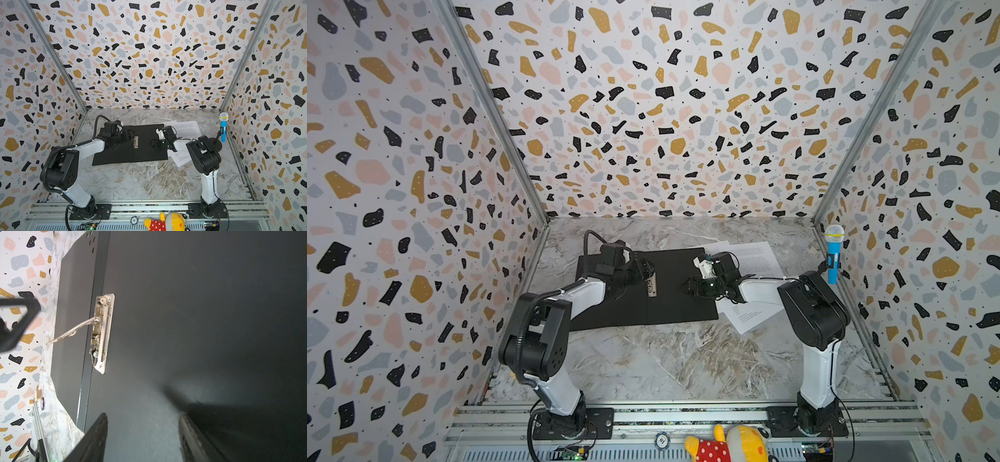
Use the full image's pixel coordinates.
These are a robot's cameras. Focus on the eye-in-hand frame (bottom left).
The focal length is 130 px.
Operator: Would the spot at pixel (123, 304) be farther from the viewpoint than the spot at pixel (65, 285)?
Robot: No
Operator: Do you think the spot at pixel (45, 399) or the metal clip at (103, 331) is closer to the camera?
Robot: metal clip at (103, 331)
Operator: In the actual world, the metal clip at (103, 331) is how far from the spot at pixel (110, 420) (m)? No need to be exact.
Robot: 0.11
